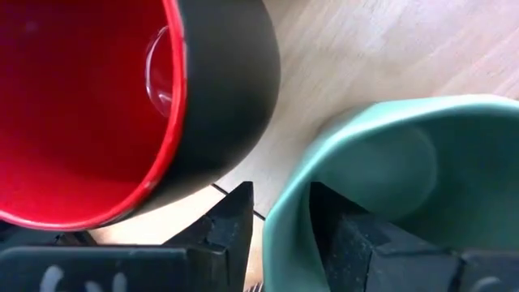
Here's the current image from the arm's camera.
1. Shifting my gaze from the teal-green mug at <381, 162> to the dark red mug at <81, 105> in this shot, do my eyes move left or right?
left
2. In the camera image, which side of the dark red mug at <81, 105>, left or right, is the one farther from the gripper?
left
3. Suppose the image is rotated 180 degrees. Which of the teal-green mug at <381, 162> or the dark red mug at <81, 105> would end up nearer the bottom edge?
the dark red mug
